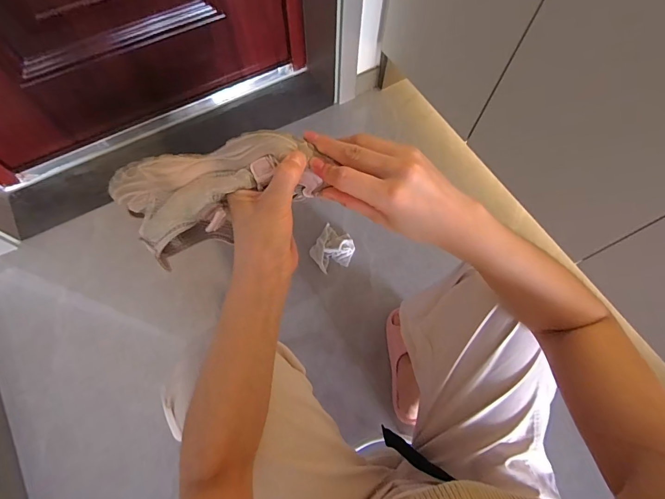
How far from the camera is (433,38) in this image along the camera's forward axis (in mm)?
897

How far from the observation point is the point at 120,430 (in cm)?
82.4

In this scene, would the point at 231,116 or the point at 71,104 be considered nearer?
the point at 71,104

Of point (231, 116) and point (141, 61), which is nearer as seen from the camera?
point (141, 61)

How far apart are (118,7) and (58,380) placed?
0.872 meters

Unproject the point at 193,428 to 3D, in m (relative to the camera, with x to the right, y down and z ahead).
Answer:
(-0.133, 0.170, 0.341)

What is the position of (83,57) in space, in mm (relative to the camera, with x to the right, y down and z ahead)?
(-597, -458, 856)

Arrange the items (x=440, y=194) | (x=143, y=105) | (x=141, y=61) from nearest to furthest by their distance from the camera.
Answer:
1. (x=440, y=194)
2. (x=141, y=61)
3. (x=143, y=105)

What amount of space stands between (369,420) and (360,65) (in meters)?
1.008

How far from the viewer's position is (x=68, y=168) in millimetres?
1074

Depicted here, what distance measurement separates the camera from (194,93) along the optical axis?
3.621 feet

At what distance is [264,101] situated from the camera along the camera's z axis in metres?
1.250

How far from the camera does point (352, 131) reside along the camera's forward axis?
1251mm

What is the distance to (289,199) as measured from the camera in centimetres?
29.9

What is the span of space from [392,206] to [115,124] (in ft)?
3.496

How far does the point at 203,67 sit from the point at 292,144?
0.923 metres

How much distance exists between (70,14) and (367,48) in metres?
0.745

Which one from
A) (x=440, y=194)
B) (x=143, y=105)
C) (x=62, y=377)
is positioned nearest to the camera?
(x=440, y=194)

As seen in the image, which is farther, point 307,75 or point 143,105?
point 307,75

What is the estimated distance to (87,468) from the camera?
78.7 centimetres

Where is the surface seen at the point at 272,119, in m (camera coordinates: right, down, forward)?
(-0.220, -0.471, 1.302)

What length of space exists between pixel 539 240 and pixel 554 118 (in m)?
0.420

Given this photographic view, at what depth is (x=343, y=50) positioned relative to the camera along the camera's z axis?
1017 millimetres
